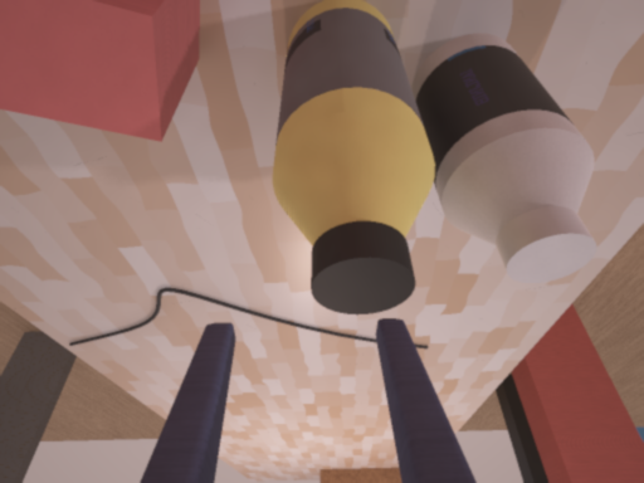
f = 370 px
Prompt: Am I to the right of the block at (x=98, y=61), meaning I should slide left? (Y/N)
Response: Y

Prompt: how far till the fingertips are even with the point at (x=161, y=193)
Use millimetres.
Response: 183 mm

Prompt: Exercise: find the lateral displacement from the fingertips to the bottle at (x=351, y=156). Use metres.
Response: right 0.015 m

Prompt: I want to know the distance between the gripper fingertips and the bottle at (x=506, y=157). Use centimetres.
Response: 10.1 cm

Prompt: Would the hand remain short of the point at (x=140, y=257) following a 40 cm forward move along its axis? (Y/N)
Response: N

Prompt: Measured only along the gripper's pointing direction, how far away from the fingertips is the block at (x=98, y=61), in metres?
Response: 0.079 m

